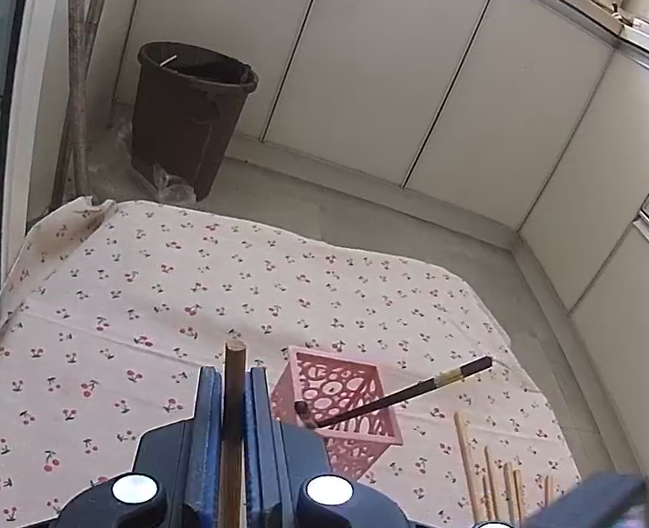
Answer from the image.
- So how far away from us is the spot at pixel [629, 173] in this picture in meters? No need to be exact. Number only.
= 1.14
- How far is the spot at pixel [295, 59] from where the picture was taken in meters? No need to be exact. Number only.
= 1.22
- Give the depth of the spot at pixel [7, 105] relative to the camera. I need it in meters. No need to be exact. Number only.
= 0.34
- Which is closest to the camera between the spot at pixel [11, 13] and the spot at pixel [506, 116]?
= spot at pixel [11, 13]
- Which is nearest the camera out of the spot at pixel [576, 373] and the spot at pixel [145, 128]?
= spot at pixel [145, 128]
